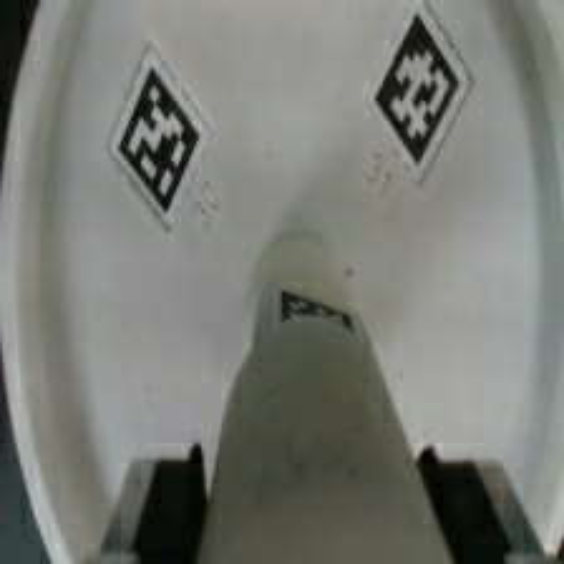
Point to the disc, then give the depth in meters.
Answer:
(278, 127), 0.140 meters

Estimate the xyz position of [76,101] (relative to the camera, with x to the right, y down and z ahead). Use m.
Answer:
(-0.073, -0.034, 0.139)

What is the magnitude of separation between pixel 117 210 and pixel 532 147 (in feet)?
0.479

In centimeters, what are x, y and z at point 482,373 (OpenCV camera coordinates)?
(7.3, 2.0, 14.9)

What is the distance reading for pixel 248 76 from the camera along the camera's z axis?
0.138m

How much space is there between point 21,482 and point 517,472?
19.5cm

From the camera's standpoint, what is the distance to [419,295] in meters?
0.146

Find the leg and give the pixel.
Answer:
(308, 404)

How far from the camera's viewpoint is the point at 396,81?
0.447ft

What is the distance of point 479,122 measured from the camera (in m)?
0.137

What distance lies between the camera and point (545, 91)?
0.132m

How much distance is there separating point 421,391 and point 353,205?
48 mm

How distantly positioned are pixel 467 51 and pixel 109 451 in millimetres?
153

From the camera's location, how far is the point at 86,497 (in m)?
0.152

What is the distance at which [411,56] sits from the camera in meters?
0.135

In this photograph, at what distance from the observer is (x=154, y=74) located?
0.139 metres
